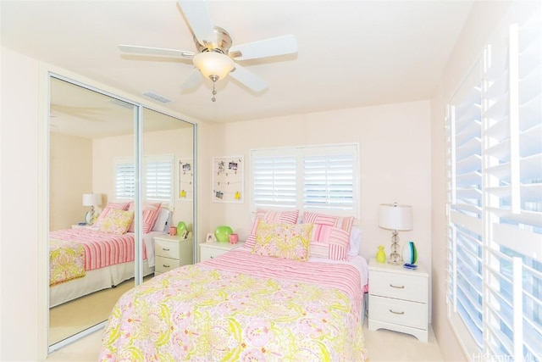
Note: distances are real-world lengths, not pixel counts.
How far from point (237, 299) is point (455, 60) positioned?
84.1 inches

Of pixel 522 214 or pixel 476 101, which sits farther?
pixel 476 101

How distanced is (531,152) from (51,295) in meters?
3.18

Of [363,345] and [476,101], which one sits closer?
[476,101]

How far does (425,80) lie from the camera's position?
2.33m

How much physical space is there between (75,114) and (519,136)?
3.03 meters

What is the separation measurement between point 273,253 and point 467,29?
7.45ft

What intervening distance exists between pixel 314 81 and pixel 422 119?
4.42 feet

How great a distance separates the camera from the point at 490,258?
3.67ft

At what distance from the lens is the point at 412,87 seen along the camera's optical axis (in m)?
2.51

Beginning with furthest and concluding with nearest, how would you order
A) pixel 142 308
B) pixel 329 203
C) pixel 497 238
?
pixel 329 203
pixel 142 308
pixel 497 238

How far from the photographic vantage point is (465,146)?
4.75ft

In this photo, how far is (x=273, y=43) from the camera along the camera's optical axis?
1.38m

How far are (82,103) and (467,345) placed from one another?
3376 millimetres

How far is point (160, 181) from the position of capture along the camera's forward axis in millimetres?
3158

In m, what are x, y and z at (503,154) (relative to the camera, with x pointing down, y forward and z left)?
(-0.10, 0.99, -0.88)

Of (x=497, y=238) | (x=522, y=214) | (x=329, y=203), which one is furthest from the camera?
(x=329, y=203)

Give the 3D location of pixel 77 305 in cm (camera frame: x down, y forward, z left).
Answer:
(115, 243, 178)

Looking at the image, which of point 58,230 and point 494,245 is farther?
point 58,230

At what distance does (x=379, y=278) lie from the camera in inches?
101

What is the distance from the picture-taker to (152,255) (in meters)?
3.06

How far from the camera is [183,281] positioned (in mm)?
1951

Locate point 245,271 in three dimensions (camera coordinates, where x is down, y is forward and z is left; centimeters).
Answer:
(77, 225, 22)
